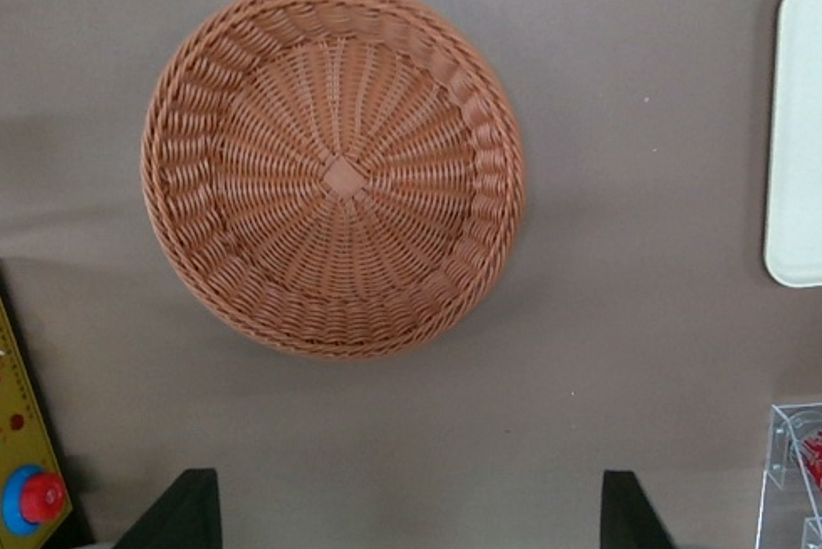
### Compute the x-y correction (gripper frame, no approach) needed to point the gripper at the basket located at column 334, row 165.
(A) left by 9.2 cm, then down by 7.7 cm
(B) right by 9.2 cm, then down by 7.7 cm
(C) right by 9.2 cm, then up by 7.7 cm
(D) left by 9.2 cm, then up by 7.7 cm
(D) left by 9.2 cm, then up by 7.7 cm

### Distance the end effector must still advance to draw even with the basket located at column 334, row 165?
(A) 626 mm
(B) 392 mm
(B) 392 mm

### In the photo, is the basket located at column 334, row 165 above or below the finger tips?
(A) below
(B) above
(B) above

